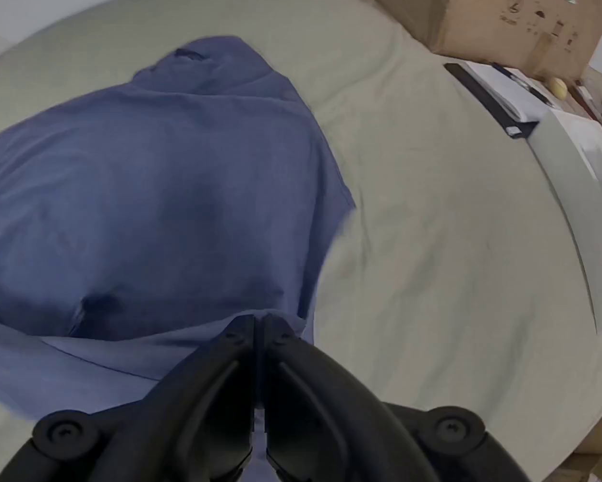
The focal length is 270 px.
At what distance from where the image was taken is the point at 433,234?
0.724ft

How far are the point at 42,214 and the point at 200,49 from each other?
30.7cm

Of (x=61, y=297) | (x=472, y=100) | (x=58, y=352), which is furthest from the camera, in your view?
(x=472, y=100)

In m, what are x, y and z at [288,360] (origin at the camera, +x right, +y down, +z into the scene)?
(-0.003, 0.036, 0.079)

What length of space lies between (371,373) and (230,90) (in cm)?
30.6

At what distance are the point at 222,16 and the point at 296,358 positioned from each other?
0.535 m

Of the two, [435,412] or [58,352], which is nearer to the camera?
[435,412]

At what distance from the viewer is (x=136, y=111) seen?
0.822 feet

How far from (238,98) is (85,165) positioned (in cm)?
18.5

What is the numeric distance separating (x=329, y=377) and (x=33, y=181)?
353 mm

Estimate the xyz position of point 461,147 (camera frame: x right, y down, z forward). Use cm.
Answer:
(18.4, -9.7, 26.5)

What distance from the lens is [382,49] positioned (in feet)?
1.106

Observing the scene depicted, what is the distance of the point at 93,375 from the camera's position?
142 mm

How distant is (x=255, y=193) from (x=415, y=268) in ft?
0.469

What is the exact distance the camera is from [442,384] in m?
0.174

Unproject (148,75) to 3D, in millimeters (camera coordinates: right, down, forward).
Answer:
(-200, -220, 280)

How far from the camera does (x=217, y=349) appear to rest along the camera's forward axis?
8.1 centimetres

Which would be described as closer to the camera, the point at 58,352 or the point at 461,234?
the point at 58,352

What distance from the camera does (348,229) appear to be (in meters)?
0.215

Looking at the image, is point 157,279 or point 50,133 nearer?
point 157,279

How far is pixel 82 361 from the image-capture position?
142 mm

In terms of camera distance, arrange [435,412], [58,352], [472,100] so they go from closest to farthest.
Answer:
[435,412], [58,352], [472,100]

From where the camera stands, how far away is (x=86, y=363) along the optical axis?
0.468ft
